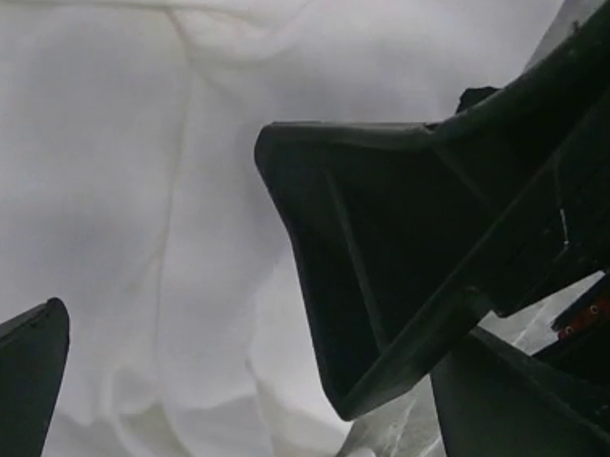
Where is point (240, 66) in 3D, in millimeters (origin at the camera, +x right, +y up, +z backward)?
(-22, 54, -211)

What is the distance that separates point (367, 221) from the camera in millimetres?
138

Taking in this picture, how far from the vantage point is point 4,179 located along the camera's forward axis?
0.610 feet

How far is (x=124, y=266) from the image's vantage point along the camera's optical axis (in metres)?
0.215

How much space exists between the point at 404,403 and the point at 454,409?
0.199 m

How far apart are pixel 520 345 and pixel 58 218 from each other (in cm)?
25.8

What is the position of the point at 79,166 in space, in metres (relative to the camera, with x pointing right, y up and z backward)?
(-0.071, 0.020, -0.196)

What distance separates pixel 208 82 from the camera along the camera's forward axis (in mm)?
207

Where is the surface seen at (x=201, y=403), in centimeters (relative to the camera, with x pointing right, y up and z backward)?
(-4.2, -7.1, -25.2)

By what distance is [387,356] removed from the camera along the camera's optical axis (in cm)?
11.8

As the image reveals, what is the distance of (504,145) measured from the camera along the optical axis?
9.6cm

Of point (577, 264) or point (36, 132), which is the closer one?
point (577, 264)

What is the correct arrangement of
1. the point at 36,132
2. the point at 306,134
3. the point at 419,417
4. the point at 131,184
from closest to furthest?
the point at 306,134, the point at 36,132, the point at 131,184, the point at 419,417

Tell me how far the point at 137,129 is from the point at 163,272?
2.08 inches

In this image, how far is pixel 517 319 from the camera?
0.340 meters

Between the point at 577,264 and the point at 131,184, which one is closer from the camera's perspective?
the point at 577,264

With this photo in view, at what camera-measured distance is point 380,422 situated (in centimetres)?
31.6

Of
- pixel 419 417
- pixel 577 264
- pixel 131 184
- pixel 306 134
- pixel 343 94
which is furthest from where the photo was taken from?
pixel 419 417

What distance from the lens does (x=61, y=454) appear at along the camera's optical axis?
22.9cm

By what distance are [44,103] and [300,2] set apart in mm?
90

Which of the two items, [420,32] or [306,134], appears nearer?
[306,134]

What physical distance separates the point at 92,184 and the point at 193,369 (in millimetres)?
87

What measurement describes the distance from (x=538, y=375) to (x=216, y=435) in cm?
18.2
